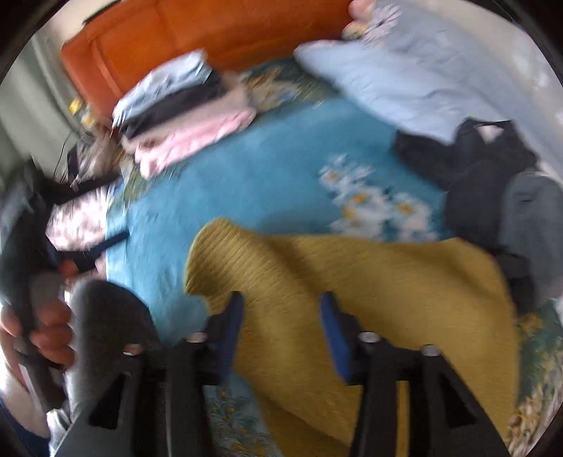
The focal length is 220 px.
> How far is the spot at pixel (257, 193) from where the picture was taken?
approx. 13.2 in
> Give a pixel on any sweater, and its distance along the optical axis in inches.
(369, 291), 8.4 in
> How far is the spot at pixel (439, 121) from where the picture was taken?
approx. 12.2 in
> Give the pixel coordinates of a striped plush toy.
striped plush toy not found
